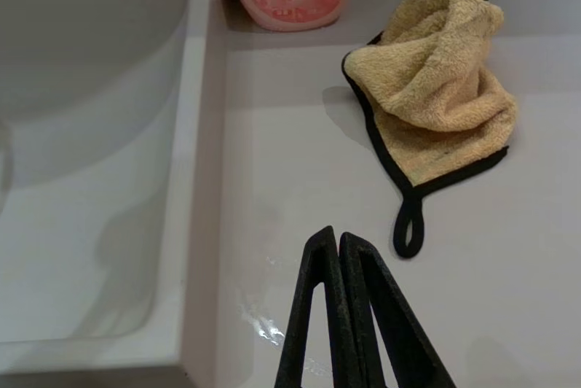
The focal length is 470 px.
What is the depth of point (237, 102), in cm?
37.9
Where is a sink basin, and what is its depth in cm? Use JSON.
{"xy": [16, 307], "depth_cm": 31.6}
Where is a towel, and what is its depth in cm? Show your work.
Location: (437, 103)
Endpoints: (371, 139), (513, 97)
Span in the image = sqrt((513 - 371)^2 + (139 - 97)^2) = 148 px
True span: about 10.3 cm
Distance from the camera = focal length * true span / span in the image = 470 * 10.3 / 148 = 32.7 cm
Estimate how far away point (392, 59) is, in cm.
31.0
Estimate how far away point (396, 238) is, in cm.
30.5
